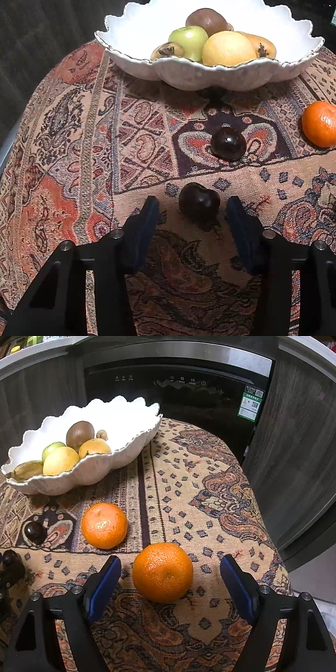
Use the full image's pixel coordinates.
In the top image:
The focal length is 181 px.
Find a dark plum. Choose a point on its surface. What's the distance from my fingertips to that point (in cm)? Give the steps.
Where the fingertips would meet: pixel (191, 201), depth ≈ 13.1 cm
Dark plum: pixel (199, 204), depth ≈ 10.9 cm
Ahead = object depth - fingertip depth = 10.9 - 13.1 = -2.2 cm
Right of the fingertips ≈ 0.5 cm
Down from the fingertips ≈ -0.4 cm
Distance = √(ahead² + right² + down²) = √((-2.2)² + 0.5² + (-0.4)²) = 2.3 cm
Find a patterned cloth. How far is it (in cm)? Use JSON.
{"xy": [77, 137], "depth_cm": 16.3}
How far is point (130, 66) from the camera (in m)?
0.138
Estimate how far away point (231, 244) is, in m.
0.114
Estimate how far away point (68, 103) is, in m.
0.192
